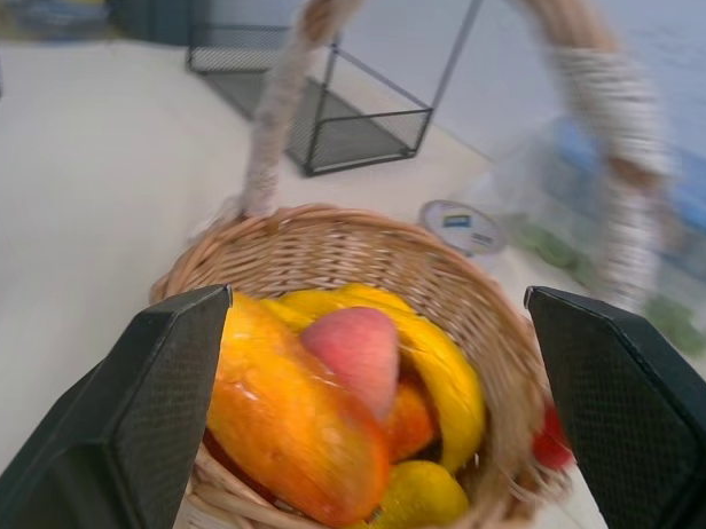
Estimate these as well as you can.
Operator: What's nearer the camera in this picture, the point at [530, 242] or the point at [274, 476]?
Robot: The point at [274, 476] is the nearer one.
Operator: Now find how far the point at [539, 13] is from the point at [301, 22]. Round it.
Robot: I'd say 9 centimetres.
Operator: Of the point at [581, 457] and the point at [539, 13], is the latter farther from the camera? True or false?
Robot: True.
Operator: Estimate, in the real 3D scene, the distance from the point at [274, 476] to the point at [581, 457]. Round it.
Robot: ~12 centimetres
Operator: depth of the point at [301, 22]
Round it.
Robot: I'd estimate 17 centimetres.
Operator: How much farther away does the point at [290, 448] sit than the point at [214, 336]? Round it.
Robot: Looks like 7 centimetres.
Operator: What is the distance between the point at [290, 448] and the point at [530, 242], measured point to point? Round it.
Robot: I'd say 44 centimetres.
